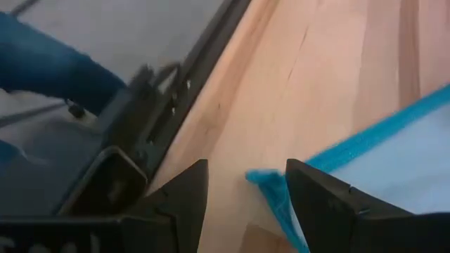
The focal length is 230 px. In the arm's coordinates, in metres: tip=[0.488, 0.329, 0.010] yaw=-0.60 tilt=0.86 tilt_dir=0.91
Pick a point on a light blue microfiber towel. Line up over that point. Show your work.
Light blue microfiber towel: pixel (391, 160)
Spot straight below the gripper: (242, 178)
Offset right in the picture ≈ 0.090 m
Offset up in the picture ≈ 0.013 m
Picture right, in the arm's axes = (cos(yaw), sin(yaw)) = (cos(-0.60), sin(-0.60)) = (0.825, -0.565)
Picture up, in the arm's axes = (-sin(yaw), cos(yaw)) = (0.565, 0.825)
Move = offset right × picture right + offset up × picture up = 0.090 × (0.825, -0.565) + 0.013 × (0.565, 0.825) = (0.082, -0.040) m
Target = tip + move = (0.488, 0.329) + (0.082, -0.040) = (0.570, 0.289) m
Distance to move = √(0.082² + (-0.040)²) = 0.091 m
Lined up before moving (within 0.02 m)? 0.091 ≥ 0.02, so no
